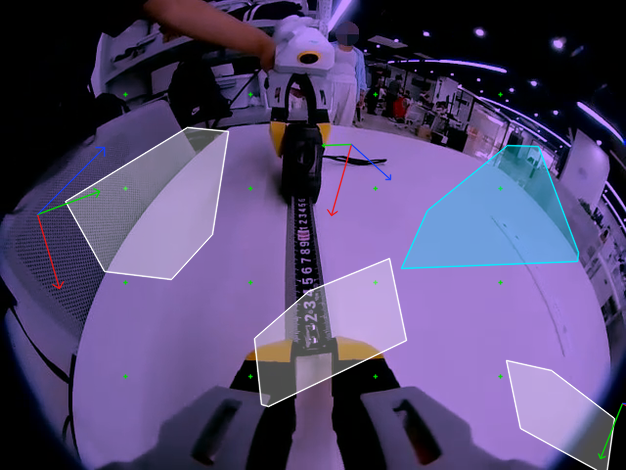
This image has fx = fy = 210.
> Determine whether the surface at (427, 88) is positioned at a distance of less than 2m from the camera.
nope
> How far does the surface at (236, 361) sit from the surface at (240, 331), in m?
Close to 0.024m.
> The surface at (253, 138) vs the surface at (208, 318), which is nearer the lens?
It's the surface at (208, 318).
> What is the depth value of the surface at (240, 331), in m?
Approximately 0.134m.
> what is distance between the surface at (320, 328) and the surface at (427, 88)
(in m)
It's about 6.312m.
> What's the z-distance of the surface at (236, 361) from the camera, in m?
Roughly 0.118m.
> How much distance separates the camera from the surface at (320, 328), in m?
It's roughly 0.125m from the lens.
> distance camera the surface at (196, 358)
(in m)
That's 0.112m.
